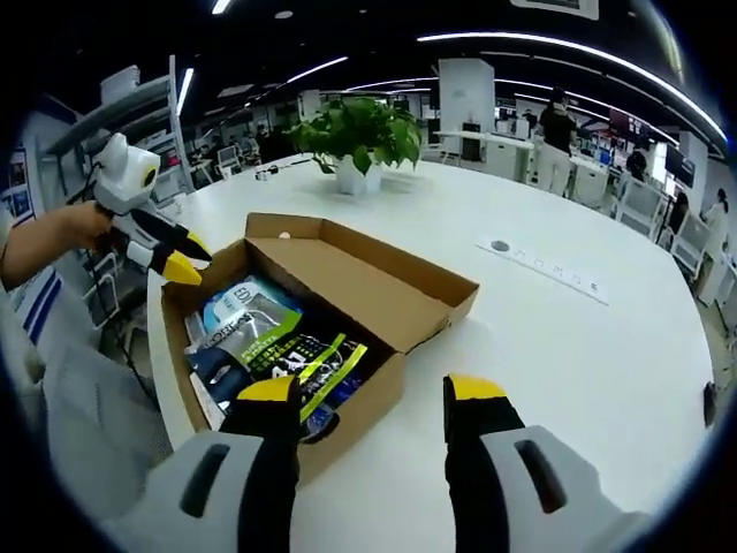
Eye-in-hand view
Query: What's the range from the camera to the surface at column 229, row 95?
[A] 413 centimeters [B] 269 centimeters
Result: [A]
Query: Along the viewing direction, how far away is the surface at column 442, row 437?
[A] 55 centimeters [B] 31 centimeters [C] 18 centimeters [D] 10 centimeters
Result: [C]
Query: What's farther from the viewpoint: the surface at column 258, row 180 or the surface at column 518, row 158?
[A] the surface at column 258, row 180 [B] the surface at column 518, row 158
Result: [B]
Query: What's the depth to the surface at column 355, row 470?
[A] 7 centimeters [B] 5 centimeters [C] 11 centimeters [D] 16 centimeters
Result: [D]
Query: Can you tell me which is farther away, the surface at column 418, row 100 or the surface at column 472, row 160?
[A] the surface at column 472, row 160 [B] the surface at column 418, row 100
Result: [B]
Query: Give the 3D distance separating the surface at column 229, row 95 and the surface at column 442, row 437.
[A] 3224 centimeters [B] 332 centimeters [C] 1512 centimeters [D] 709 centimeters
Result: [D]
